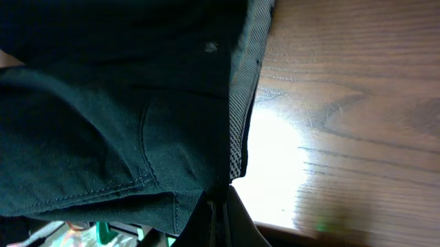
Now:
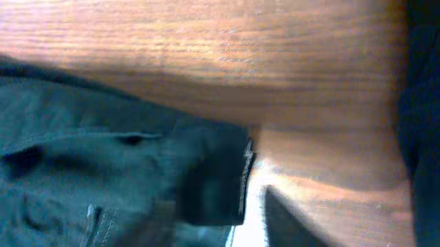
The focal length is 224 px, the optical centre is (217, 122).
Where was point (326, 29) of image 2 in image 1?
out of view
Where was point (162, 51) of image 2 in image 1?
out of view
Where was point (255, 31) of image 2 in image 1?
out of view
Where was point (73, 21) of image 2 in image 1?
out of view
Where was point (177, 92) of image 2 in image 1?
out of view
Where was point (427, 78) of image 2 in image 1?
out of view
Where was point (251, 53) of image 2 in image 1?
out of view
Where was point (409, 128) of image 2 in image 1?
out of view
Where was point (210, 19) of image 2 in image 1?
out of view
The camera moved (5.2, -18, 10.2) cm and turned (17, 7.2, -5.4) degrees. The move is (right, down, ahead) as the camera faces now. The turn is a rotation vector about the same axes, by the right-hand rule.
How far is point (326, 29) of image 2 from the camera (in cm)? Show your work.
Match in image 1: out of view, so can't triangulate
Depth by eye: about 14.9 cm
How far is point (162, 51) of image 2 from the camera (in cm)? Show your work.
Match in image 1: out of view, so can't triangulate
Depth by eye: about 17.9 cm
